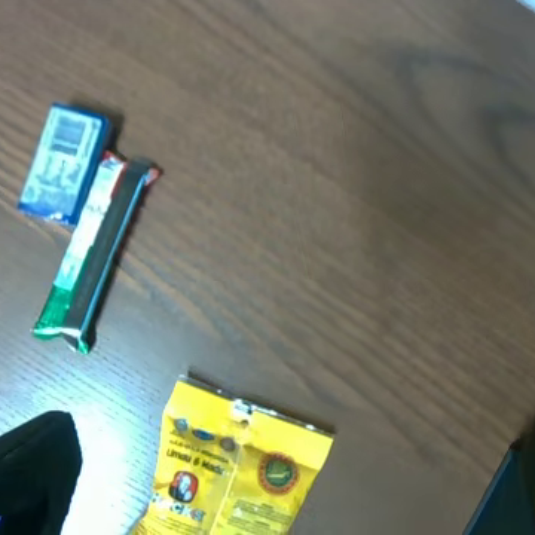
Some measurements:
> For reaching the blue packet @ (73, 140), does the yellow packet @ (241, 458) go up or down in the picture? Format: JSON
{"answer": "up"}
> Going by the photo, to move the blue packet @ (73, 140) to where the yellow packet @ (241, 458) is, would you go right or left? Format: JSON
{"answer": "right"}
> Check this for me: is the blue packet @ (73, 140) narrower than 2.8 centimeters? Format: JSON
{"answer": false}
